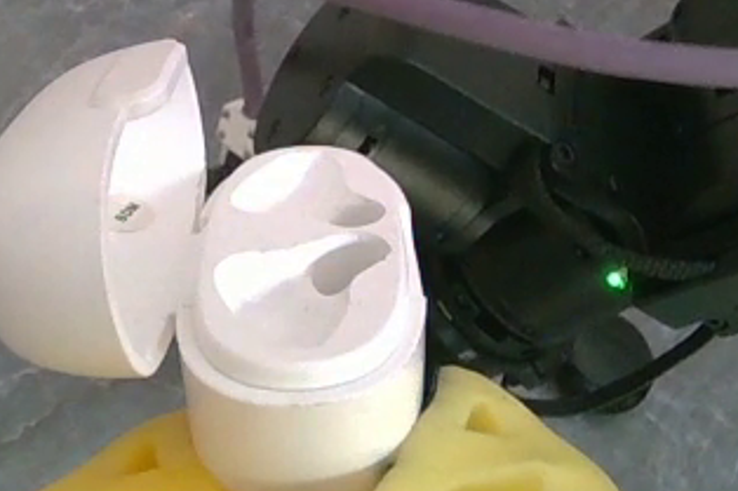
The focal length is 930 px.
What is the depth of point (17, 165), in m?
0.072
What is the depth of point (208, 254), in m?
0.079
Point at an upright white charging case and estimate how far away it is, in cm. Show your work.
Position in the image: (304, 346)
Edges: (28, 105), (396, 444)
Span in pixels = √((396 - 28)² + (444 - 105)²) = 500 px
True span ≈ 4.2 cm
Distance = focal length × true span / span in pixels = 930 × 4.2 / 500 = 7.8 cm
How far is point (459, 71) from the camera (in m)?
0.219
